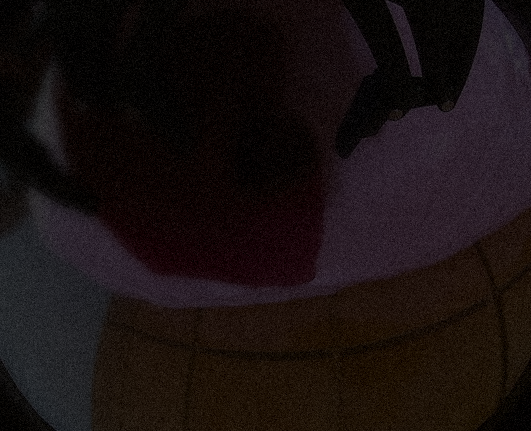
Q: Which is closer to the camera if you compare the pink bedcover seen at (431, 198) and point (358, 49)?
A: point (358, 49)
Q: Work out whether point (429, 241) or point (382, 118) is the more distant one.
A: point (429, 241)
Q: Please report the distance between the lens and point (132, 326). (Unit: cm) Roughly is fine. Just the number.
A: 52
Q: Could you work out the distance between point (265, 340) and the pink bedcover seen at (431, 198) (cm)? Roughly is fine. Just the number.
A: 41
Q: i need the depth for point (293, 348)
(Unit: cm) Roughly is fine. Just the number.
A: 34
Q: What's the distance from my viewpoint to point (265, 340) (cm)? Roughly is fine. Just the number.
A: 37
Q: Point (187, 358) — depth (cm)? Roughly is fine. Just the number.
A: 39
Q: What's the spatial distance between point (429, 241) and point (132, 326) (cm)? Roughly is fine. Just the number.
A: 87
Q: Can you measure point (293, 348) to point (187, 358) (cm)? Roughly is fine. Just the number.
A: 28
